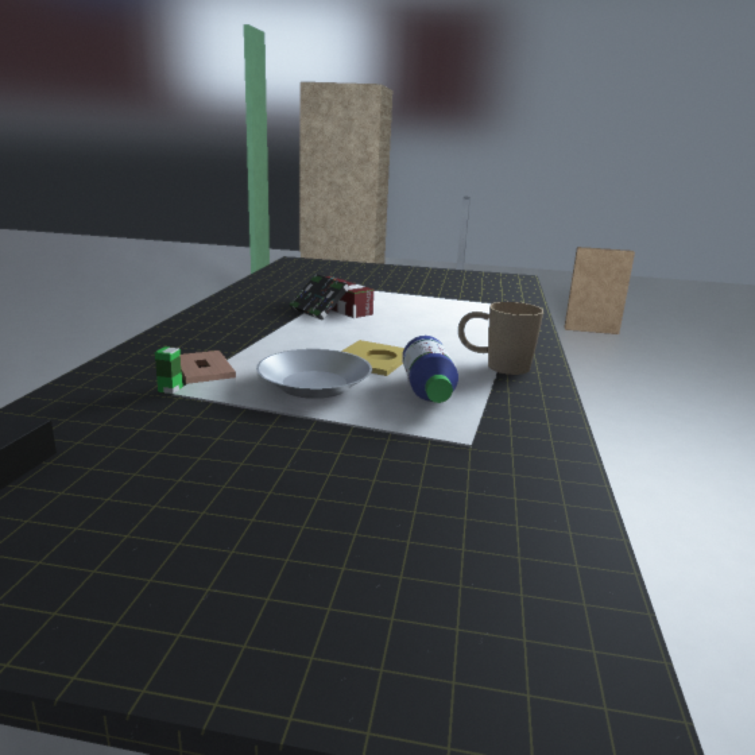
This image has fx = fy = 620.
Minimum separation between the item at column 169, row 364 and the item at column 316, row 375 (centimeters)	8.9
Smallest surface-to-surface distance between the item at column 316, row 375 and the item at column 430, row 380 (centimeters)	4.2
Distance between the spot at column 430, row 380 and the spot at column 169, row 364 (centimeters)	30.6
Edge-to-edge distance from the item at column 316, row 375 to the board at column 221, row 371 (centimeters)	3.6
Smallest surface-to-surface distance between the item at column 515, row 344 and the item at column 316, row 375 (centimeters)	15.3
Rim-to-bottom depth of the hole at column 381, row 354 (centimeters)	0.7
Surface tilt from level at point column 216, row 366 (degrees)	0
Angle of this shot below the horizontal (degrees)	21
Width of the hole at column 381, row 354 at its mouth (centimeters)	4.5
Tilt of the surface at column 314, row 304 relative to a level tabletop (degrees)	41
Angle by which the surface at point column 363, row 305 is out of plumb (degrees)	0
